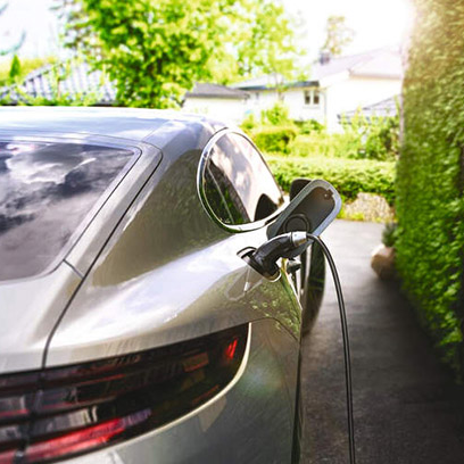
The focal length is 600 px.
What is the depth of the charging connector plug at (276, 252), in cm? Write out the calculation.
Edge pixels: (246, 262), (311, 236)
Real span ≈ 23.2 cm
Apparent span = √((311 − 246)² + (262 − 236)²) = 70 px
Distance = focal length × real span / apparent span = 600 × 23.2 / 70 = 198.9 cm
